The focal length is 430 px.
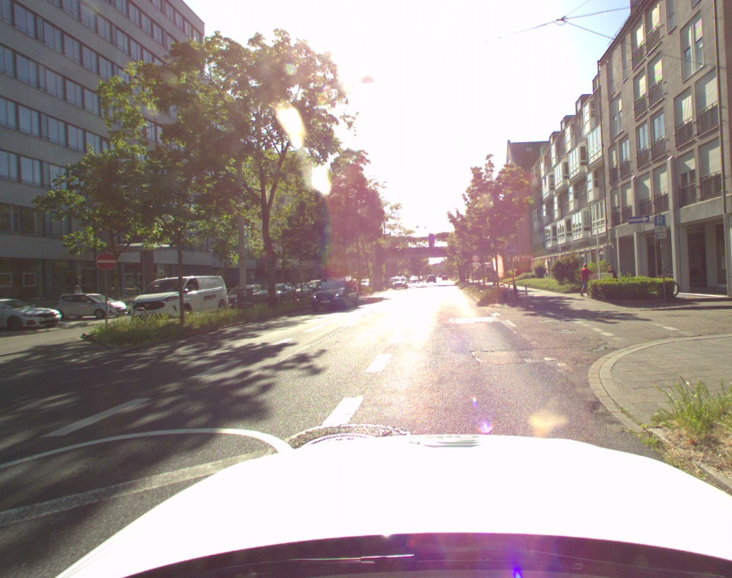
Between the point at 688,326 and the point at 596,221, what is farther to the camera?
the point at 596,221

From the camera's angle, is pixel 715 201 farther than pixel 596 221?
No

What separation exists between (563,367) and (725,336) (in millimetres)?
4656

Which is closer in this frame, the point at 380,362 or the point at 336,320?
the point at 380,362

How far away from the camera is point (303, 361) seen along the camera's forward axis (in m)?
8.18

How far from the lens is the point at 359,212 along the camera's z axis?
4328 cm

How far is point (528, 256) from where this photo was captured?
53.0 meters

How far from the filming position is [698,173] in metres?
16.4

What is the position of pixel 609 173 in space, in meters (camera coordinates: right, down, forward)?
(16.27, -7.57, 26.09)

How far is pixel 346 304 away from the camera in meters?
23.5

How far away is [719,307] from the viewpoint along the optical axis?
43.6ft

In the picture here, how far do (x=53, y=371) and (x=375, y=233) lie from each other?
3247cm

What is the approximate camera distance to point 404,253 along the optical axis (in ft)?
236

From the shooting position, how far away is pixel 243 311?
795 inches

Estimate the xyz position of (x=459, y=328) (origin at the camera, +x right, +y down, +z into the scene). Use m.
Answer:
(2.61, 1.05, 11.44)

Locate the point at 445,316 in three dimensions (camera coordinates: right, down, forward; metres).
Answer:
(2.94, 0.94, 15.15)

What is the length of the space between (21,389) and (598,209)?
33.2 metres

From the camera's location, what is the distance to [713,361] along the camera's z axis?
575cm

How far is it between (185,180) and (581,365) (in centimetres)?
1616

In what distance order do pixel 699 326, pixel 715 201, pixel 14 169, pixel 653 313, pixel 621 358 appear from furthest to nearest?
pixel 14 169 > pixel 715 201 > pixel 653 313 > pixel 699 326 > pixel 621 358

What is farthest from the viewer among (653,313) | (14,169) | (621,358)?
(14,169)

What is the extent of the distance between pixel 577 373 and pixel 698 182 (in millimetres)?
16632

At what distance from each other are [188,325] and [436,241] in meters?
63.1
